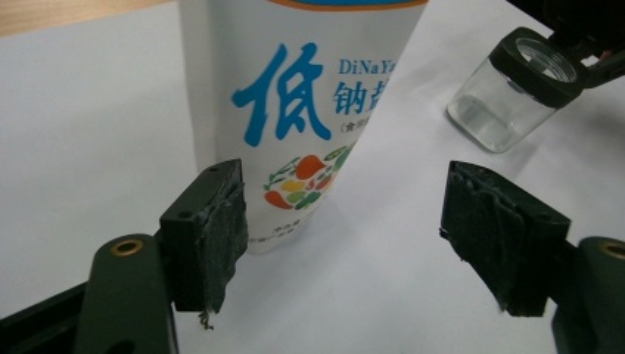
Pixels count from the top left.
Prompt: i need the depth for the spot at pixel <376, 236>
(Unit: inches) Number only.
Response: 8.7

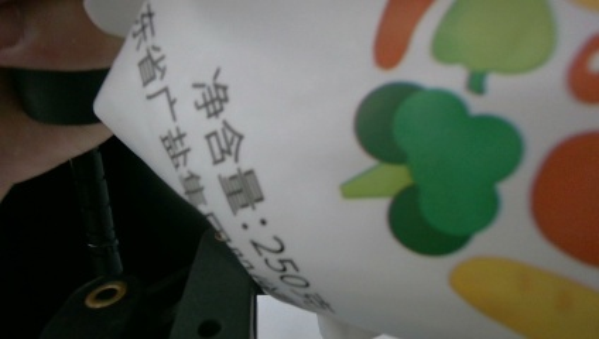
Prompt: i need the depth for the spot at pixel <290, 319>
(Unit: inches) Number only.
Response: 10.1

